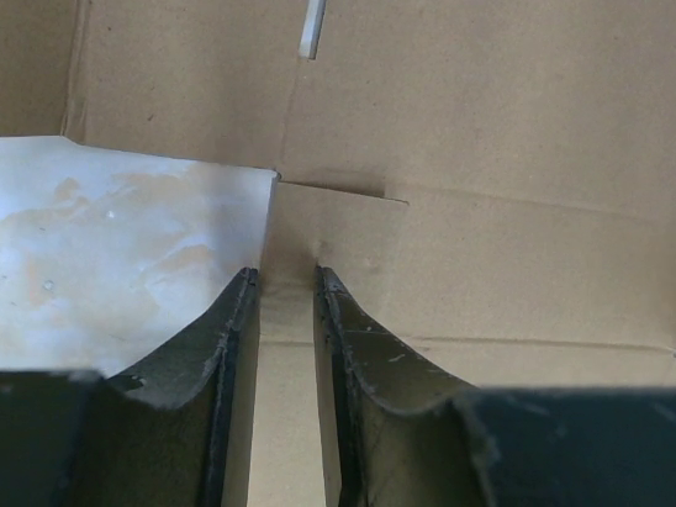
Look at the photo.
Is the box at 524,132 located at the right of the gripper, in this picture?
Yes.

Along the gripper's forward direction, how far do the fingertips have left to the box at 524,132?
4.4 cm.

